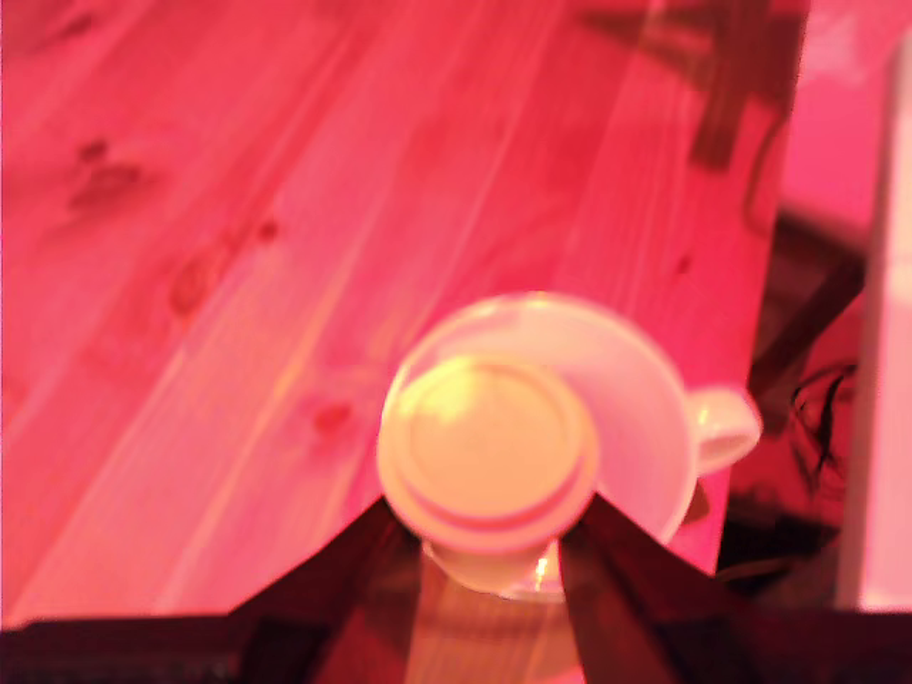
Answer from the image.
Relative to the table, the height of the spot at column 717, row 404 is 0.07 m.
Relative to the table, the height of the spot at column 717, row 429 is 0.07 m.
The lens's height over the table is 0.24 m.
